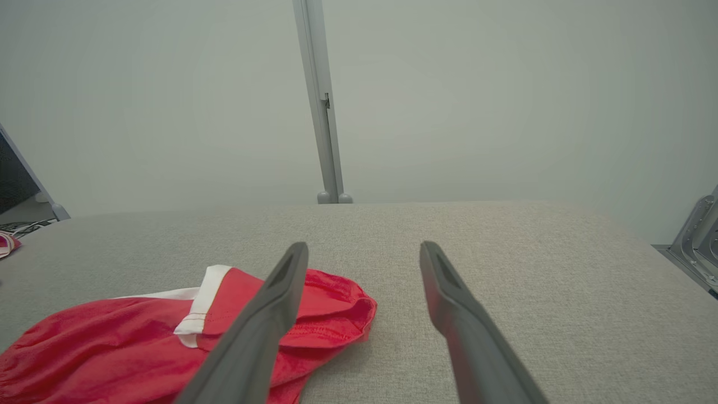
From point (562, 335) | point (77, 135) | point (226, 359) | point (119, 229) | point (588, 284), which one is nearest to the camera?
point (226, 359)

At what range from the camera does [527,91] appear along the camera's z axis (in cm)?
60.2

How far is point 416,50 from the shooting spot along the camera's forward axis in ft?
1.923

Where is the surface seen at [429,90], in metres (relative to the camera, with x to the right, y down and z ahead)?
(0.160, -0.304, 0.625)

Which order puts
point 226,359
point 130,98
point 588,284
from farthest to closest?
point 130,98
point 588,284
point 226,359

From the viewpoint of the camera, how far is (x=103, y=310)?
22.5 centimetres

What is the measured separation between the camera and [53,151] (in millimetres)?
829

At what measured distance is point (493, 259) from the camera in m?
0.323

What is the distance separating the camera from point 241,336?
68mm

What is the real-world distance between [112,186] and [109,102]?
287 mm

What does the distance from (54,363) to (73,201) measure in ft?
3.564

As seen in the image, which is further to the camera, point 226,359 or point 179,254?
point 179,254

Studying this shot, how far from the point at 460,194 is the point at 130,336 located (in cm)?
72.9

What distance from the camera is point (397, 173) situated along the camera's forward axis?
0.746m

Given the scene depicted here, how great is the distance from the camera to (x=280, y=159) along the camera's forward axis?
775 millimetres

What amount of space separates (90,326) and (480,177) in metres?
0.766

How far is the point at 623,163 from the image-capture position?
2.162 ft

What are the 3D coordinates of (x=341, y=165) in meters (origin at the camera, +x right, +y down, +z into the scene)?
(-0.047, -0.161, 0.753)

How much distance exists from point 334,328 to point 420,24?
619mm

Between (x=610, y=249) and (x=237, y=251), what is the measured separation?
474 millimetres

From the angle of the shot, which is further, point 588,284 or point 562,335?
point 588,284

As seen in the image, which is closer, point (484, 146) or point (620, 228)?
point (620, 228)

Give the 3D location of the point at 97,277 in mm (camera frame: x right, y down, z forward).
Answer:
(-335, 68, 345)
